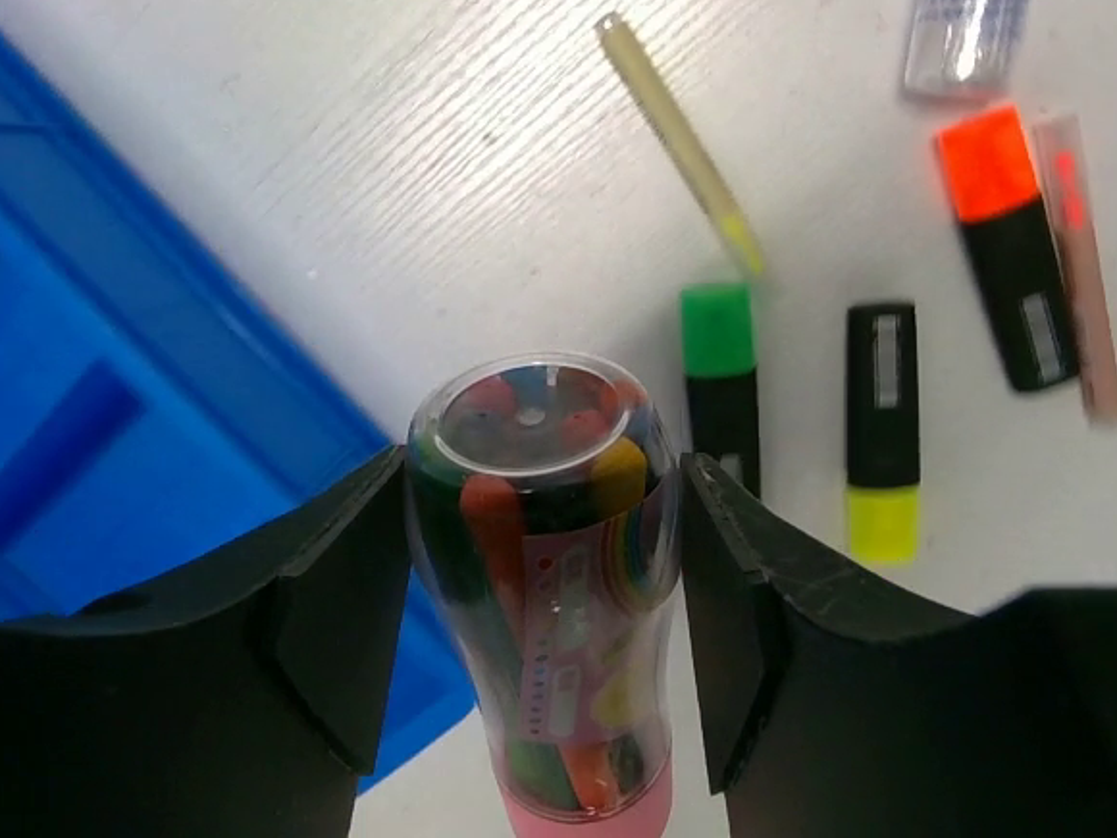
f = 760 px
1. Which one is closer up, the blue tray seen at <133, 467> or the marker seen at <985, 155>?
marker
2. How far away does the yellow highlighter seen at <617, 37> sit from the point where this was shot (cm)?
26.6
